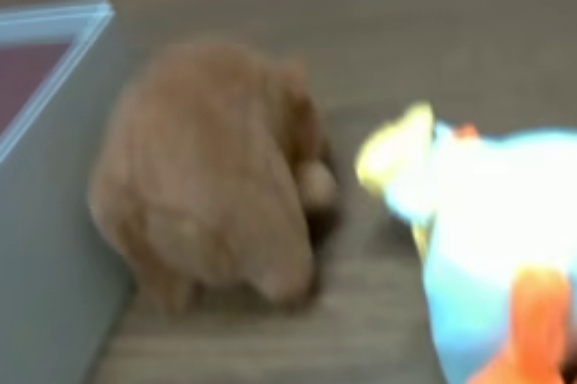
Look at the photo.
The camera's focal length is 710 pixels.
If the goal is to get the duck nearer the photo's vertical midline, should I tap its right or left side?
Right.
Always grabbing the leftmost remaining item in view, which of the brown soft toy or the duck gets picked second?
The duck.
